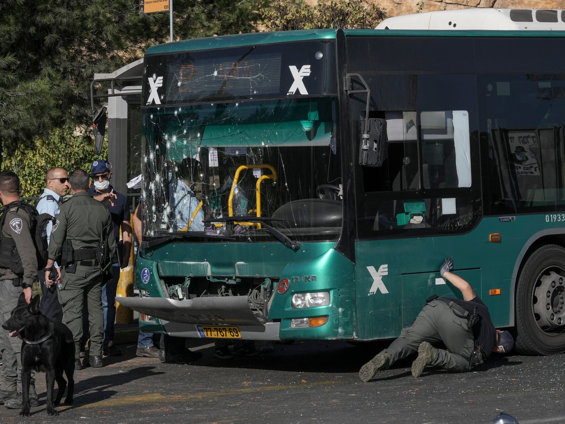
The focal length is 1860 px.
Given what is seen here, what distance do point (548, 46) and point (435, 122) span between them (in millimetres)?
2434

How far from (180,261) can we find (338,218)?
197 centimetres

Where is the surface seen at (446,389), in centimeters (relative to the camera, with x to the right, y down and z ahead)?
(132, 142, 1498)

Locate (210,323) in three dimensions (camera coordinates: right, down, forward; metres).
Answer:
(-0.64, 1.00, 16.61)

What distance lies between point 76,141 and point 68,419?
3486cm

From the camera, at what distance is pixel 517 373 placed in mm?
16361

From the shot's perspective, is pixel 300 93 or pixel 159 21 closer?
pixel 300 93

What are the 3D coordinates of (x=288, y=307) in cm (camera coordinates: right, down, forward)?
(5, 81, 1570)

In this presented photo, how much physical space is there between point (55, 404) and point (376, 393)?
253 cm

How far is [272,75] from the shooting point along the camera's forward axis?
16.2m

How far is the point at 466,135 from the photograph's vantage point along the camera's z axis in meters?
17.2

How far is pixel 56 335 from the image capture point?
1358 centimetres

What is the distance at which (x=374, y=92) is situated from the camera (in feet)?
53.1

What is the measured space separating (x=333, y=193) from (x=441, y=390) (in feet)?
6.43

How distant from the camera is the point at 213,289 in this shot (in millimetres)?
16890

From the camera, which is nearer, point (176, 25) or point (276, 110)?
point (276, 110)

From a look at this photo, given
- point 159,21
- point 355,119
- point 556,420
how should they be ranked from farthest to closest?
point 159,21
point 355,119
point 556,420

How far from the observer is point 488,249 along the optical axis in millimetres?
17337

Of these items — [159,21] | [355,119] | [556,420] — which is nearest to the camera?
[556,420]

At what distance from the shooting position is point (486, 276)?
682 inches

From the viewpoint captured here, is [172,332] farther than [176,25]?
No

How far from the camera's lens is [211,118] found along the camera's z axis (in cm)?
1666

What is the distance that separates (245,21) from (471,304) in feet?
85.7
